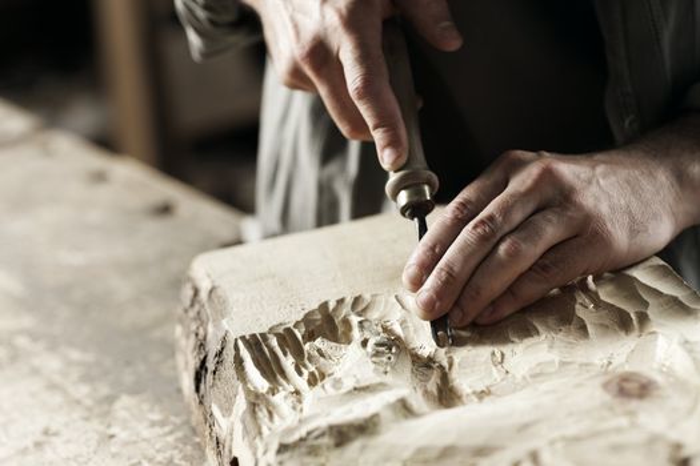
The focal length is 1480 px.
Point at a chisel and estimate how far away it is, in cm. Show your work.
Pixel: (414, 169)
Edge pixels: (392, 20), (440, 345)
Span in the image = √((440 − 392)² + (345 − 20)²) = 329 px
Physical span ≈ 18.6 cm
Distance from the camera = focal length × physical span / span in the image = 1480 × 18.6 / 329 = 83.7 cm
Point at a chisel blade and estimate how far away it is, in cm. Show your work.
Pixel: (440, 321)
Edge pixels: (419, 216), (444, 346)
Span in the image = √((444 − 419)² + (346 − 216)²) = 132 px
Physical span ≈ 7.4 cm
Distance from the camera = focal length × physical span / span in the image = 1480 × 7.4 / 132 = 83.0 cm
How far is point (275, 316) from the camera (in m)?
0.84
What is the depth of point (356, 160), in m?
1.04
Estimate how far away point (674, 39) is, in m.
0.93
